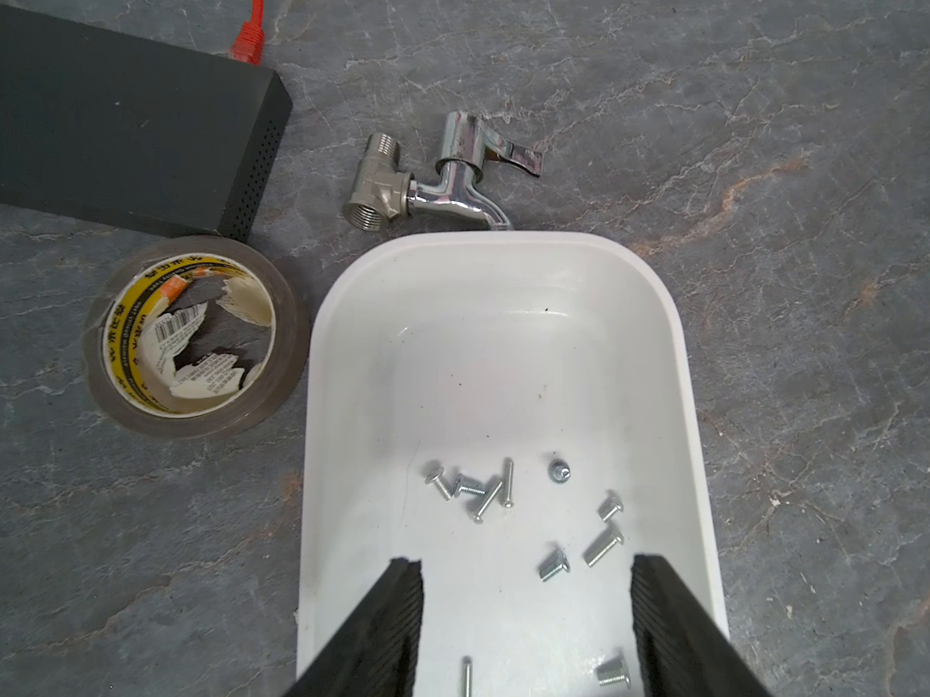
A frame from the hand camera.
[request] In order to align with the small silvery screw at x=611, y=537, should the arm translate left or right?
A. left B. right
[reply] B
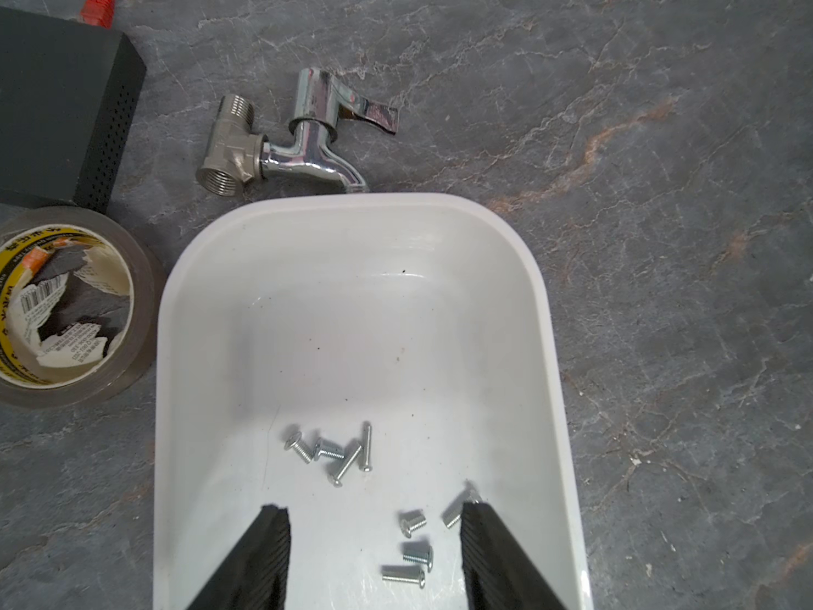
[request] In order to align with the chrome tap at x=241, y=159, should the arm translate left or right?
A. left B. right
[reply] A
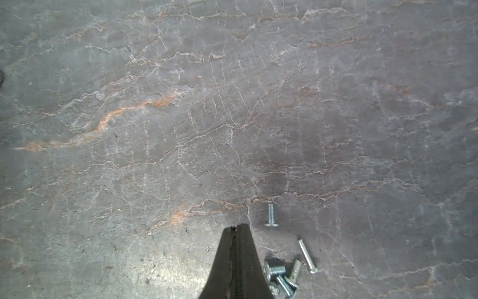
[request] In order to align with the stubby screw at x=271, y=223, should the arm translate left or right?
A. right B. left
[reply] A
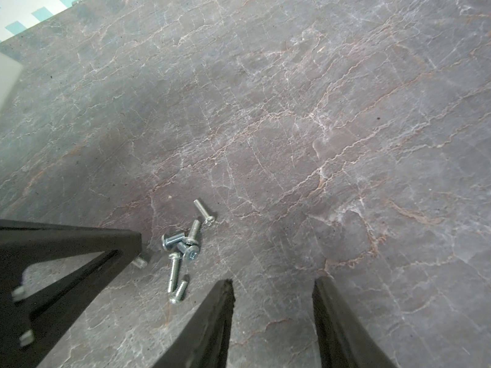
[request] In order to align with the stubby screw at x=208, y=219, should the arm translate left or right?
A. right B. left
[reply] B
